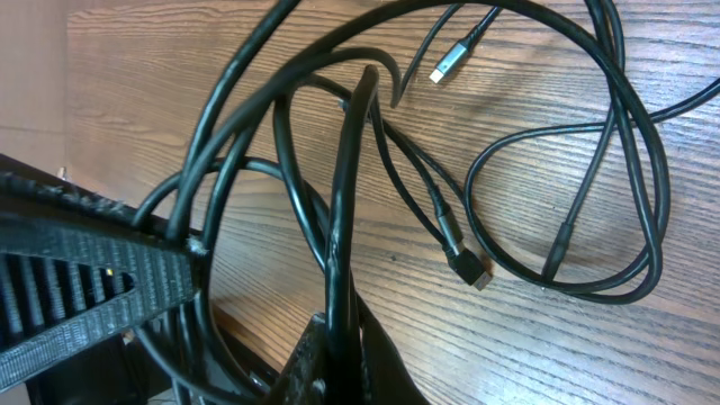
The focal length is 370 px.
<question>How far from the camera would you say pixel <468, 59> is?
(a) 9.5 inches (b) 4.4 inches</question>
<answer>a</answer>
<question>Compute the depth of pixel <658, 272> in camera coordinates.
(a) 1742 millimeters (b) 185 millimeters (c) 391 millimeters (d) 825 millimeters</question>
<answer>b</answer>
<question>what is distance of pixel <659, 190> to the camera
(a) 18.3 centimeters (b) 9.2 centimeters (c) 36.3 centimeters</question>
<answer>a</answer>
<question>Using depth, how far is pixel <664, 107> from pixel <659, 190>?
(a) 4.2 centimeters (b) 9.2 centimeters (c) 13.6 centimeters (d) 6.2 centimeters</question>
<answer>a</answer>
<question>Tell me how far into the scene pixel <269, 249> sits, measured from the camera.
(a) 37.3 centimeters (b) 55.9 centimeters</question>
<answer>a</answer>
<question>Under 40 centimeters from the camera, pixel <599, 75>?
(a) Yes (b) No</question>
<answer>a</answer>
